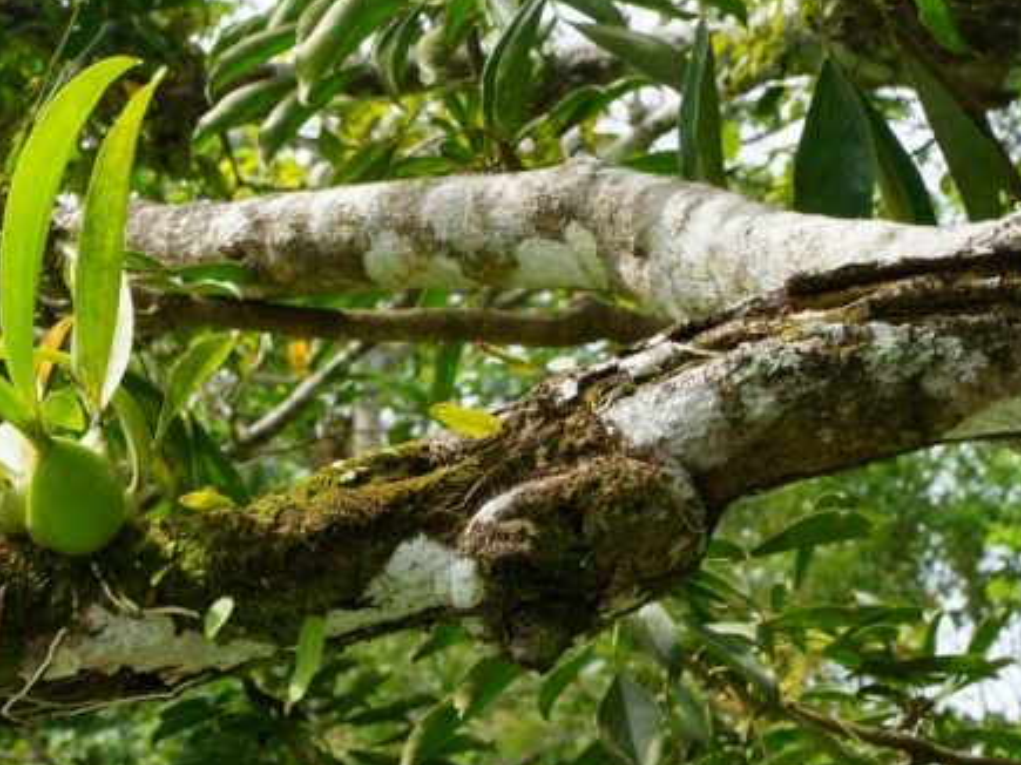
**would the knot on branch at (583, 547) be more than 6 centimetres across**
Yes

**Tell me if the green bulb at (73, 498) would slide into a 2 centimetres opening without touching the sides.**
No

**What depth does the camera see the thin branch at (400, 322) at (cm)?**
163.0 centimetres

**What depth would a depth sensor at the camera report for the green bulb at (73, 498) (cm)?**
113.0 centimetres

